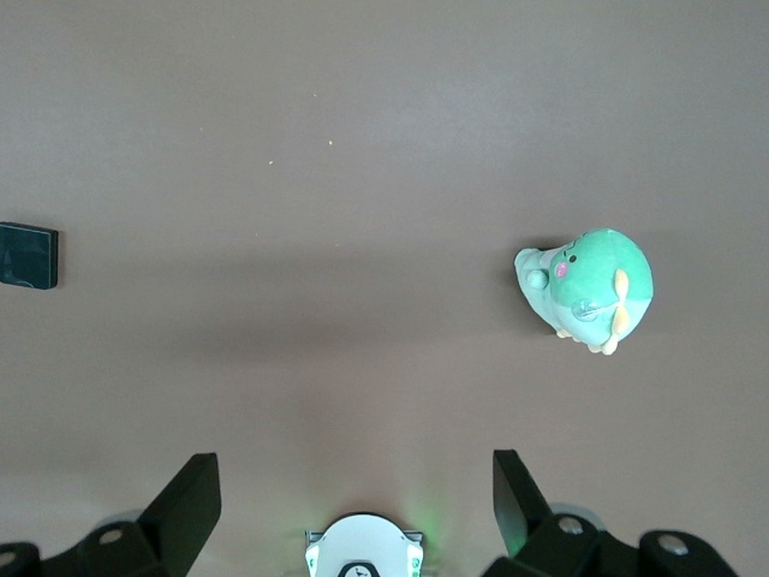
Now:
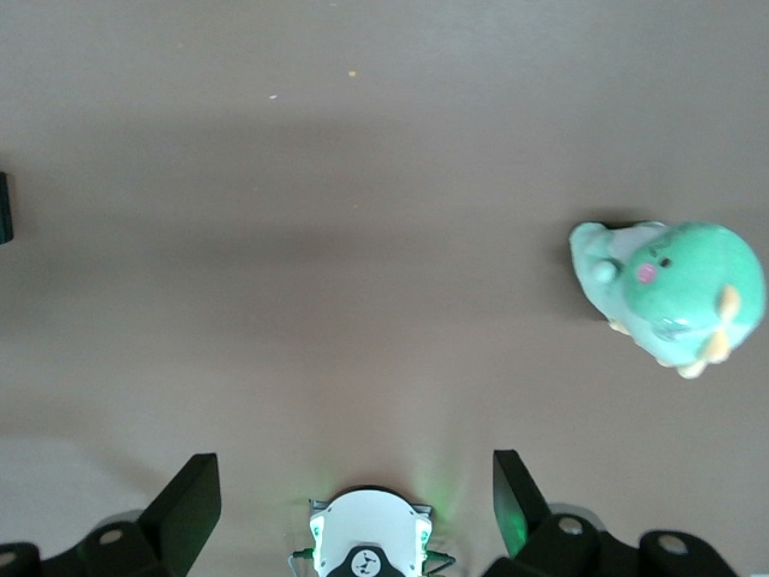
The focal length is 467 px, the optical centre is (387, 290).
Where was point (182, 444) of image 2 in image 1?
hidden
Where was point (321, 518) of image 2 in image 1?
[316, 548]
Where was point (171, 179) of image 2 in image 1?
[189, 230]
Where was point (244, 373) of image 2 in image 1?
[245, 400]
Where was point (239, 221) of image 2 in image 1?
[243, 262]
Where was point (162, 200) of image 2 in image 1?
[182, 247]
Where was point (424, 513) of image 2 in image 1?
[416, 541]
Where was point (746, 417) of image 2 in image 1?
[699, 422]
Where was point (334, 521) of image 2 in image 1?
[328, 545]
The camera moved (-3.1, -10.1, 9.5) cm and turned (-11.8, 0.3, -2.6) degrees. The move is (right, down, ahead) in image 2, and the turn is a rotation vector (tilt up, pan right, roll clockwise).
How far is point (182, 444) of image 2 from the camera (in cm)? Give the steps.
Match in image 1: hidden, so can't triangulate
Depth ≈ 67.2 cm
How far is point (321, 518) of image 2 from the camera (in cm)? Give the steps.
Match in image 1: (316, 548)
Lens distortion: small
Without the rotation = (316, 548) rotated by (11.8, -0.3, 2.6) degrees = (311, 431)
Parallax in y = 431 − 518 = -87 px
Pixels from centre = 431 − 290 = 141 px
Depth = (focal length × move down − pixels from centre × move ahead) / parallax = (467 × (-10.1) − 141 × 9.5) / (-87) = (-4716.7 − 1339.5) / (-87) = -6056.2 / (-87) = 69.6 cm
